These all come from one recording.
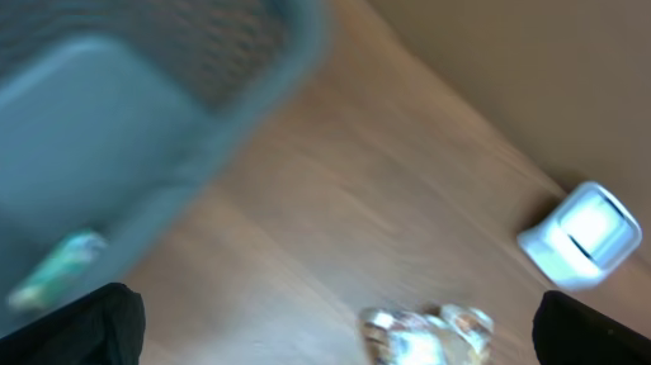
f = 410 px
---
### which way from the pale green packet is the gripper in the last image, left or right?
right

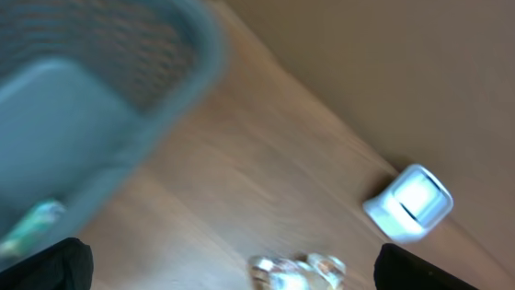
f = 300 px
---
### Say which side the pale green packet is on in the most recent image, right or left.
left

